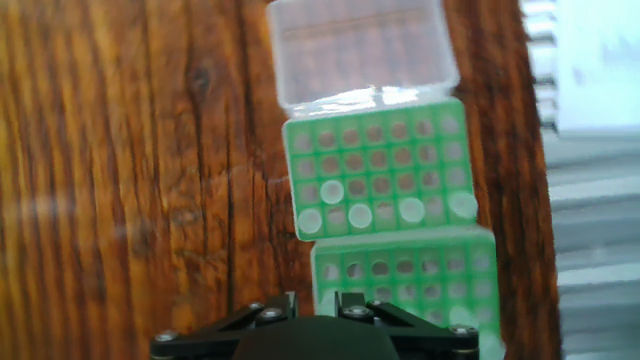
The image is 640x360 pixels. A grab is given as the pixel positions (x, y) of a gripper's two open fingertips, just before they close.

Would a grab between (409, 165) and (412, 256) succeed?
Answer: Yes

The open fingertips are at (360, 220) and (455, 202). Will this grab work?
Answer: No

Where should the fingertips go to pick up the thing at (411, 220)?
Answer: [[383, 209], [436, 212]]

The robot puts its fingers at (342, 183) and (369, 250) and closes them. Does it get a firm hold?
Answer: Yes

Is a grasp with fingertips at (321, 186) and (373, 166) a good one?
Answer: No

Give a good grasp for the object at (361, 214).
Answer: [[333, 223], [386, 207]]

